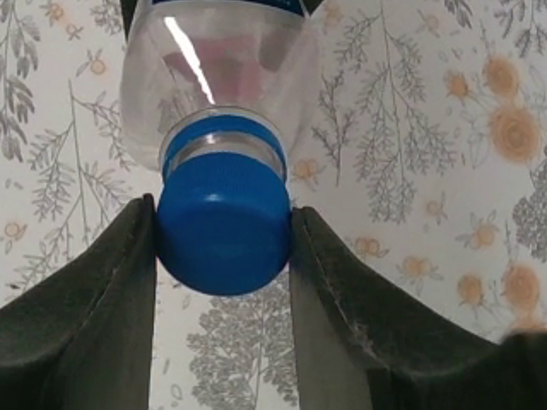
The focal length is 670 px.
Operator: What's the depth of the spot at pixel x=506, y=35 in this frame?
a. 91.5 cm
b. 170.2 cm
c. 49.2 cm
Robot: c. 49.2 cm
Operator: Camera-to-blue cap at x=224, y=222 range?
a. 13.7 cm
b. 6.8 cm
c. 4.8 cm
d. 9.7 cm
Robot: a. 13.7 cm
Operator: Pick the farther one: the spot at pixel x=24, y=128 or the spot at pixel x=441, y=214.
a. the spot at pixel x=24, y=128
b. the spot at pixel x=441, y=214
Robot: b. the spot at pixel x=441, y=214
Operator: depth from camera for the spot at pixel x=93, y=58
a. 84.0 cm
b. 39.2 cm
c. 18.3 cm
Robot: b. 39.2 cm
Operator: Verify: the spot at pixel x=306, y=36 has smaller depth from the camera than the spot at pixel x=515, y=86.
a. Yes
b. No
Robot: a. Yes
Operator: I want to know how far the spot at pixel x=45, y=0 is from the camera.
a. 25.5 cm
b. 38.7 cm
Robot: b. 38.7 cm
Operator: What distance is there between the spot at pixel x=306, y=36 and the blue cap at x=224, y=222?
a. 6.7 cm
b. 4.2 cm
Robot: a. 6.7 cm
